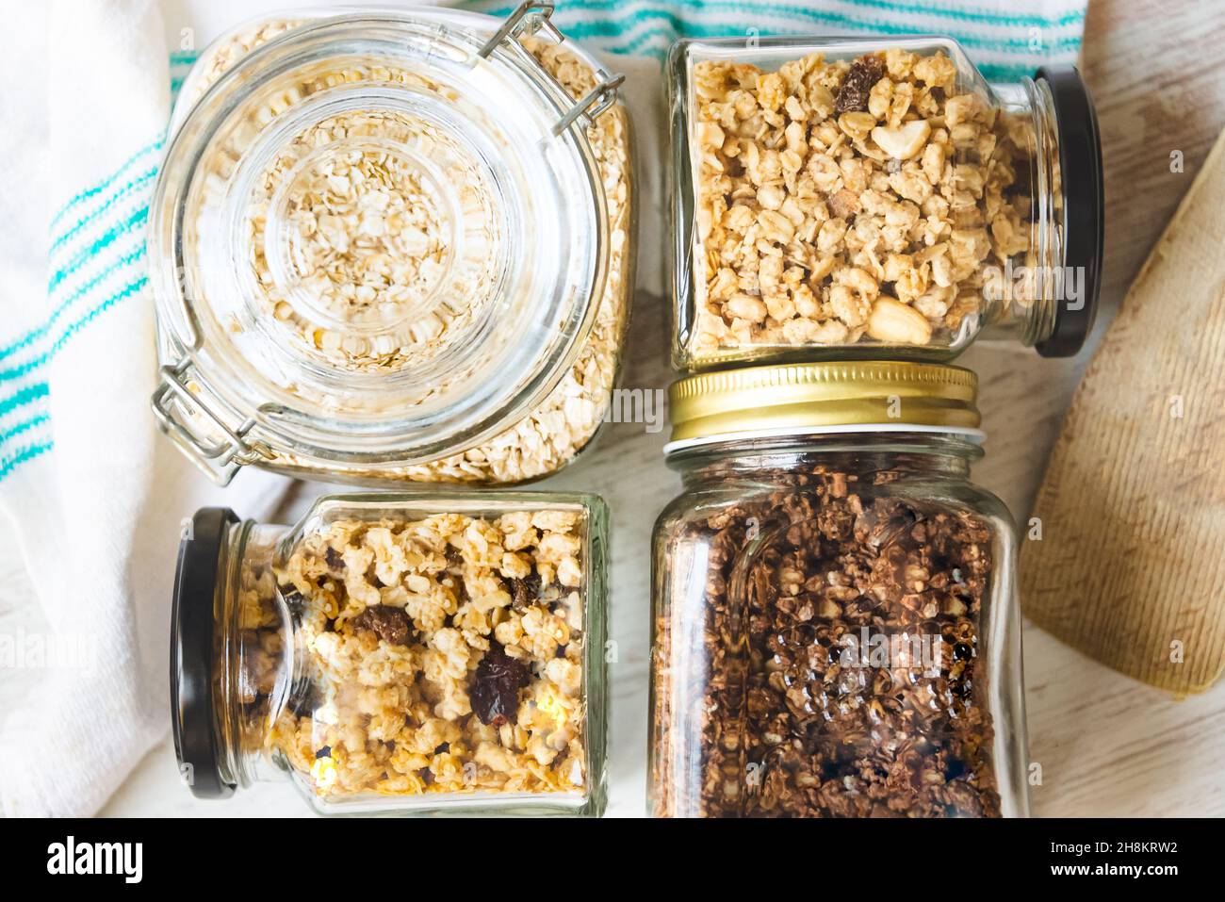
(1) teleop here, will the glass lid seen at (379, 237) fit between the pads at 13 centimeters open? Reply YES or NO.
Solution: YES
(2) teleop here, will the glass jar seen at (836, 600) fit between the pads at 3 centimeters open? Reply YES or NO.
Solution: NO
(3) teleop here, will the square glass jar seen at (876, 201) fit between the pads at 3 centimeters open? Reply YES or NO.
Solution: NO
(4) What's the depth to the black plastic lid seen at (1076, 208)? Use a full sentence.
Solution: From where the picture was taken, the black plastic lid seen at (1076, 208) is about 0.309 meters away.
